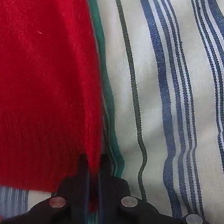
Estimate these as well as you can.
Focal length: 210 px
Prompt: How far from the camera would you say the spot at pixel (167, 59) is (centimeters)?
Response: Approximately 9.4 cm

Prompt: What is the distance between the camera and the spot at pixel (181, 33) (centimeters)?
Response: Approximately 9.6 cm

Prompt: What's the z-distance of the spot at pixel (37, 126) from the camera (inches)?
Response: Approximately 4.2 in

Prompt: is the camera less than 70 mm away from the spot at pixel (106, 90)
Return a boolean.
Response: False

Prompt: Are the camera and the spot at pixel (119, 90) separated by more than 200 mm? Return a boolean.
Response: False

